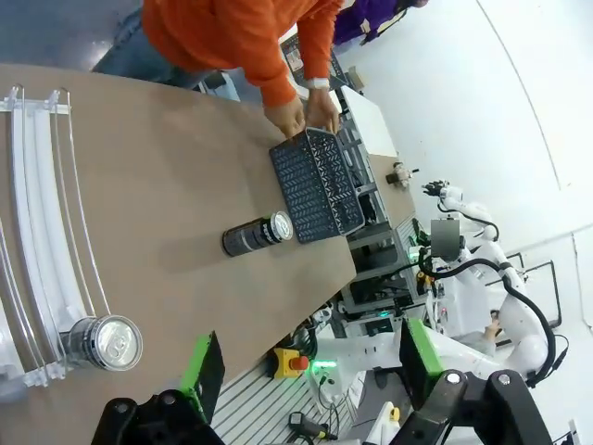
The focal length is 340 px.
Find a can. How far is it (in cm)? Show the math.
Location: (258, 234)
Edges: (252, 221), (261, 247)
Span in pixels = √((261 - 252)² + (247 - 221)²) = 28 px
Physical span ≈ 5.1 cm
Depth = focal length · physical span / span in pixels = 340 · 5.1 / 28 = 61.9 cm
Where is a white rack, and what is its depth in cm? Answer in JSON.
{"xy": [60, 305], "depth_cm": 35.3}
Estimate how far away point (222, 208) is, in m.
0.69
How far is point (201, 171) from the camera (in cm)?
66.3
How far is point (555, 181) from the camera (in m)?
3.46
